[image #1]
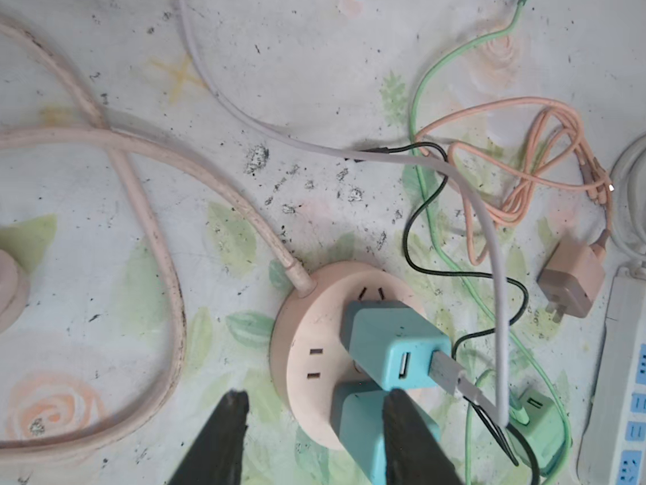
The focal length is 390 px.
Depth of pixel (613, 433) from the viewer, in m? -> 0.374
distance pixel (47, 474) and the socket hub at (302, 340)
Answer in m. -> 0.138
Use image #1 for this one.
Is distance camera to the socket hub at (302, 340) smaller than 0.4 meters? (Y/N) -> Y.
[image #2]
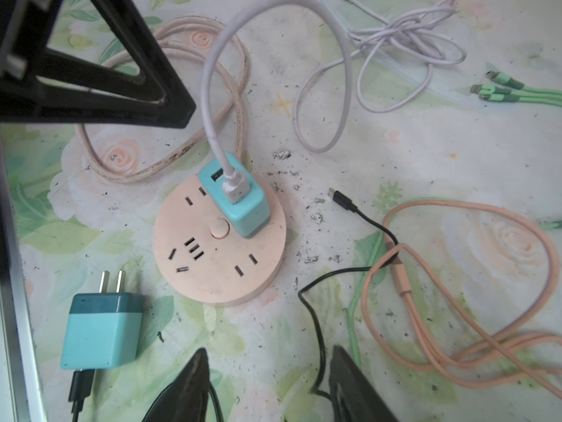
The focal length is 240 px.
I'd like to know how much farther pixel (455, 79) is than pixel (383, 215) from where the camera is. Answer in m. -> 0.069
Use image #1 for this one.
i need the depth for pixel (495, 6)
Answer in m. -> 0.289
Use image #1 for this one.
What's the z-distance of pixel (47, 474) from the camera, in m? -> 0.203
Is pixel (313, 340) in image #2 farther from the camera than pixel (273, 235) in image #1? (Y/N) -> N.
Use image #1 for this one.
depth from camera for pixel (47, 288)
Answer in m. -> 0.190
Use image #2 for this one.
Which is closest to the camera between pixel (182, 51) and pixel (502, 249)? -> pixel (502, 249)
